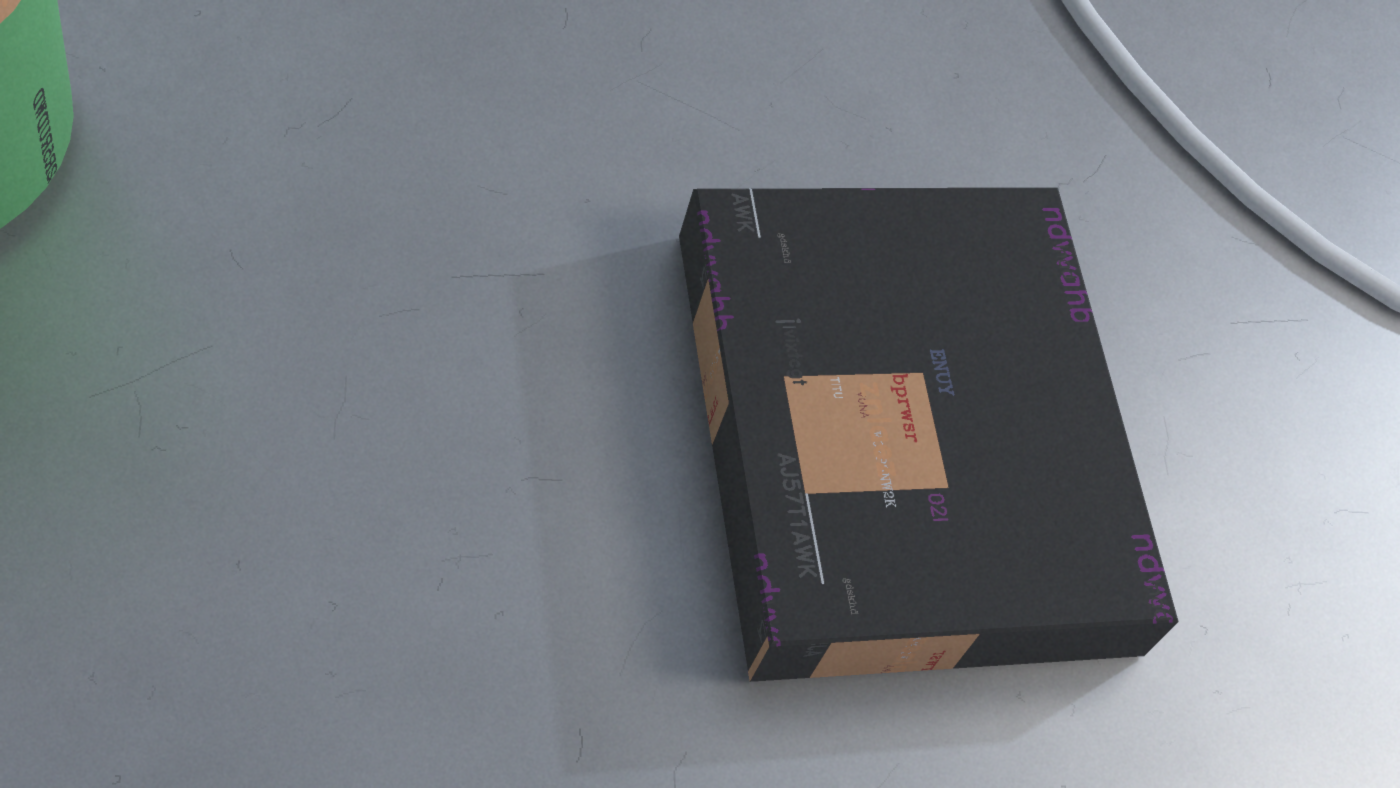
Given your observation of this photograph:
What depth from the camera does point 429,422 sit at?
1.444 ft

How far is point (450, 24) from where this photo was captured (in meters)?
0.500

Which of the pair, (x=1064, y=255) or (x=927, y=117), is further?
(x=927, y=117)

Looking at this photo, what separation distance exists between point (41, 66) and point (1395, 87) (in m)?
0.373

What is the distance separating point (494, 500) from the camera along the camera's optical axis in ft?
1.421

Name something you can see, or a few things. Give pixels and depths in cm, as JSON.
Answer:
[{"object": "box", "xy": [915, 433], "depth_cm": 43.7}]

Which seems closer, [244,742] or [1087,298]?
[244,742]

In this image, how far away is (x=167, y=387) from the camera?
1.418ft

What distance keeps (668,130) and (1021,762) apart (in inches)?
7.29

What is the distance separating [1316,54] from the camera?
1.818ft

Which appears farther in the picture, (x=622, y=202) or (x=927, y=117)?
(x=927, y=117)

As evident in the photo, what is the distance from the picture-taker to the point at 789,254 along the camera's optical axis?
0.456 metres

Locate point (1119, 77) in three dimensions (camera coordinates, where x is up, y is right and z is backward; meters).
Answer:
(0.089, 0.118, -0.533)

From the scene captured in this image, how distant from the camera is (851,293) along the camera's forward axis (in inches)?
17.85

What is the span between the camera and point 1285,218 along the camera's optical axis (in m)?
0.512

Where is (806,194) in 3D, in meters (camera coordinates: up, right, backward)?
(0.049, 0.026, -0.466)

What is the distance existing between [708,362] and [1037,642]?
3.95 inches

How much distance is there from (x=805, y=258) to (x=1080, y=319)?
0.226ft
